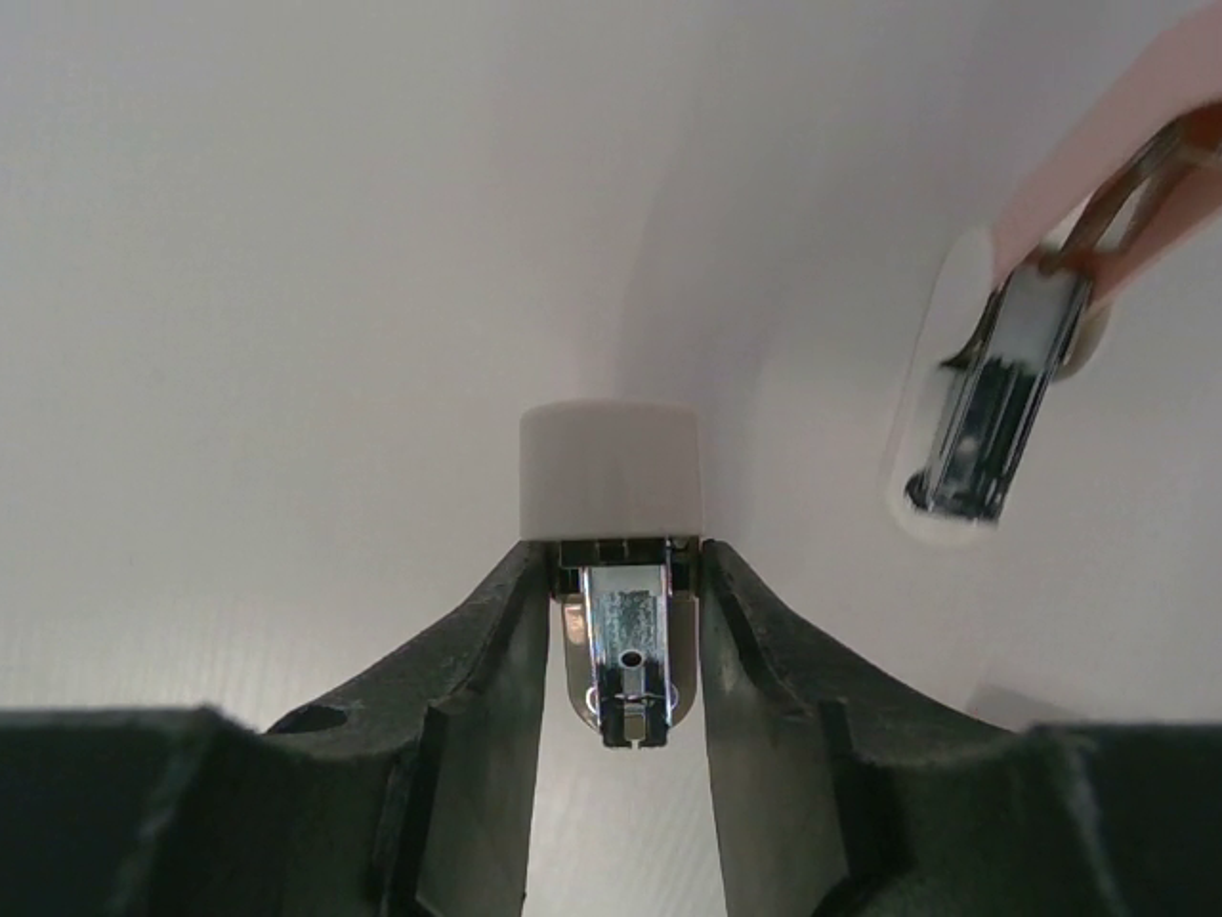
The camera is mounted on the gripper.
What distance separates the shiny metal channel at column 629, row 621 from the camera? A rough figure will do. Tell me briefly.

Measured from the camera, the shiny metal channel at column 629, row 621 is 15 centimetres away.

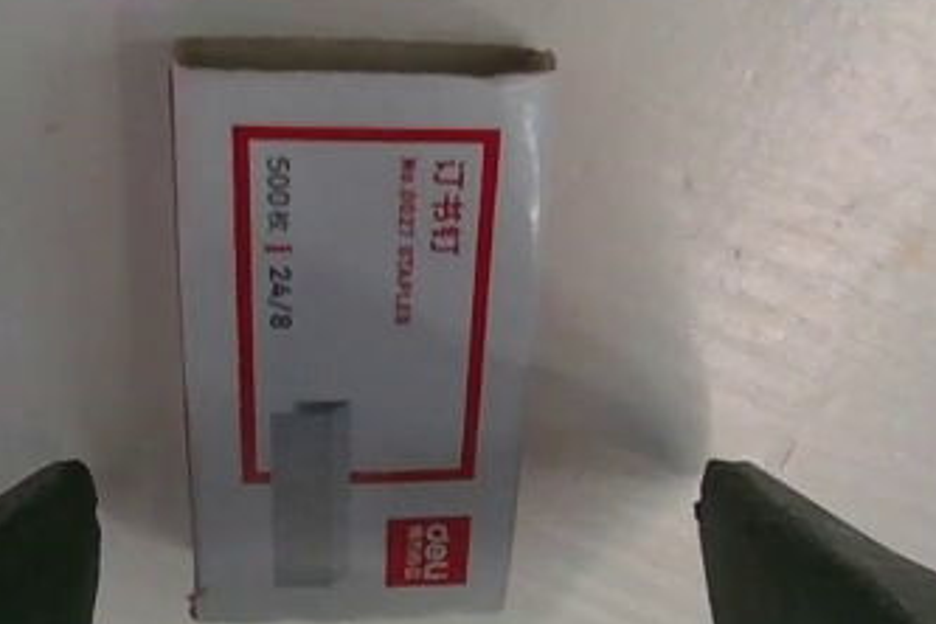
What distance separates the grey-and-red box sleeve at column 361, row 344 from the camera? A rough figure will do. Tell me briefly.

Measured from the camera, the grey-and-red box sleeve at column 361, row 344 is 13 centimetres away.

